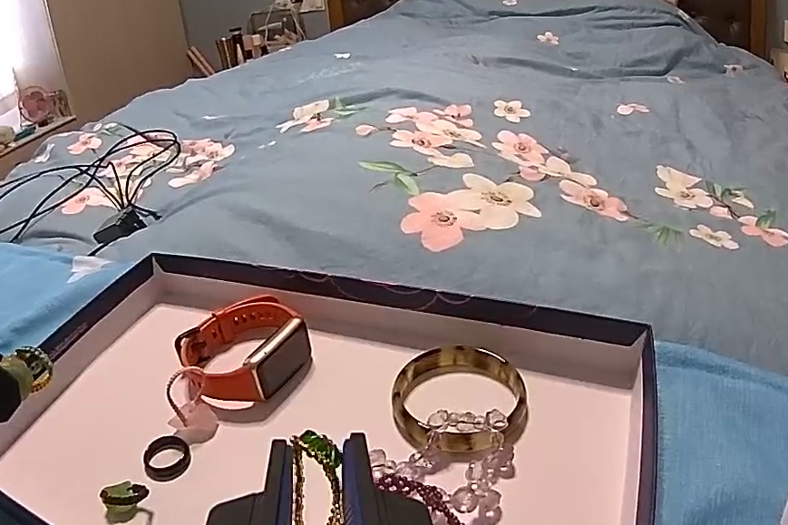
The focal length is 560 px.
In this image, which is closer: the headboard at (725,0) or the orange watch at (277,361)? The orange watch.
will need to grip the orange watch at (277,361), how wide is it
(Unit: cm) 6 cm.
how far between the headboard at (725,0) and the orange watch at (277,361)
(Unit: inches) 83 in.
